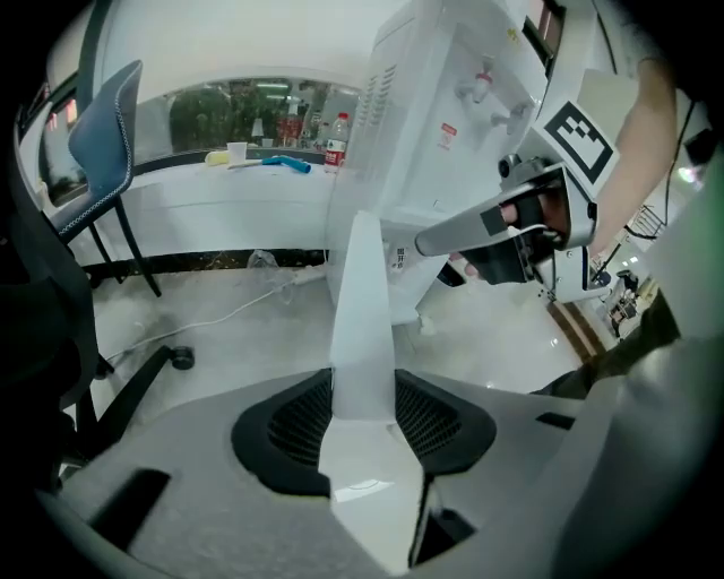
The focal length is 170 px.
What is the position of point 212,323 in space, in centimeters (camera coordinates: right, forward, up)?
(-48.6, 44.3, -11.9)

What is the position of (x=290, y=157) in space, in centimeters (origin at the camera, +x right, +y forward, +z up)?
(-23.8, 46.1, 43.0)

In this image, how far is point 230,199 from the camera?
1.446 ft

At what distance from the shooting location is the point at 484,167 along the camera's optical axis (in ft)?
0.894

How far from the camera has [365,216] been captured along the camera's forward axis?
0.273 meters

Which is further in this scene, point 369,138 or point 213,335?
point 213,335

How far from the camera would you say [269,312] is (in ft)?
1.762

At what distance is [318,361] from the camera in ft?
1.563

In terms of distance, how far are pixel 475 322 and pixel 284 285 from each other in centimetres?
85.4

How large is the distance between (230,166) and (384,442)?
0.899 m

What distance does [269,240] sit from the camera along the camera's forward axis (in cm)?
59.2

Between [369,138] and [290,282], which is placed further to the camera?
[290,282]

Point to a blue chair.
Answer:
(102, 148)

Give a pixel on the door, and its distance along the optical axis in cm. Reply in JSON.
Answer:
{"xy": [398, 141], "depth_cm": 19.3}

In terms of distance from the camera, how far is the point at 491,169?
275 millimetres

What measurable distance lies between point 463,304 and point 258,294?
35.81 inches

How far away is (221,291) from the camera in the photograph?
0.533 metres

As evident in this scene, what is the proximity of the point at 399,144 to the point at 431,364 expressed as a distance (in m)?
0.622

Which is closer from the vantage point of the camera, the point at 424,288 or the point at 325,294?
the point at 424,288
